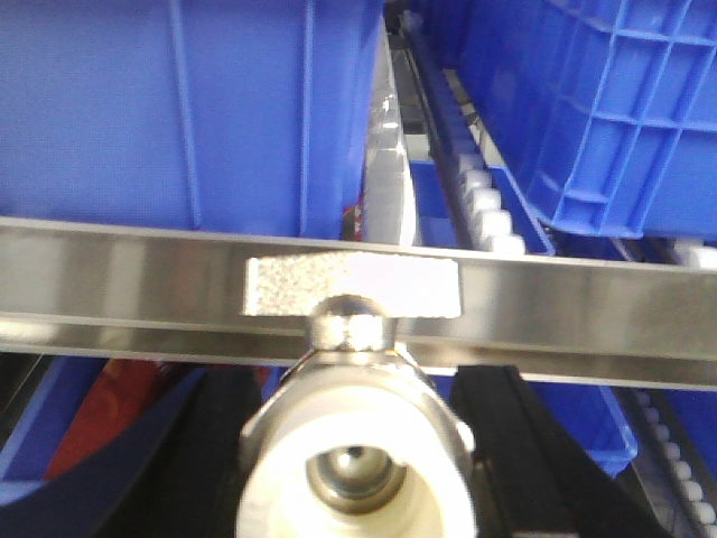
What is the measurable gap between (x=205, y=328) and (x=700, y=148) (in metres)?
0.325

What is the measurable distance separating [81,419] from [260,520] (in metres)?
0.774

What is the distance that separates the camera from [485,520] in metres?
0.080

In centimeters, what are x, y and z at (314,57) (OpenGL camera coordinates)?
(-1.6, 9.3, -27.2)

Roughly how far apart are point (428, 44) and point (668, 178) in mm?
553

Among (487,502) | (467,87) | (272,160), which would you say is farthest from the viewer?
(467,87)

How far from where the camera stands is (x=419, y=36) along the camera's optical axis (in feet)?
2.858

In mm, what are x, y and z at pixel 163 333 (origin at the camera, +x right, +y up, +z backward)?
(-114, -55, -338)

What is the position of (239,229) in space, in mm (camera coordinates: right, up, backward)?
(-64, 9, -328)

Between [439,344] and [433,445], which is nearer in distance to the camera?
[433,445]

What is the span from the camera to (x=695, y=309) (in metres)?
0.320

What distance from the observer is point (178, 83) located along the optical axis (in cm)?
27.2

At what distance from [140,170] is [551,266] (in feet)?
0.771

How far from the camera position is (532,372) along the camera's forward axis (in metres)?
0.344

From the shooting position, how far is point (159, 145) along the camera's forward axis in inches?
11.55

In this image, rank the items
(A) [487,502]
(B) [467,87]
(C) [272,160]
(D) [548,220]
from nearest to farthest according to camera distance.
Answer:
1. (A) [487,502]
2. (C) [272,160]
3. (D) [548,220]
4. (B) [467,87]

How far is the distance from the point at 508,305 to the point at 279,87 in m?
0.178

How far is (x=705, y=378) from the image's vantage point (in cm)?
35.1

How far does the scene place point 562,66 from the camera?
14.09 inches

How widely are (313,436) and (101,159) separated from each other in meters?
0.259

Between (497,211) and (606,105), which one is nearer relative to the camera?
(606,105)

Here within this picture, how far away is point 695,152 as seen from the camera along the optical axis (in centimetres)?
33.6
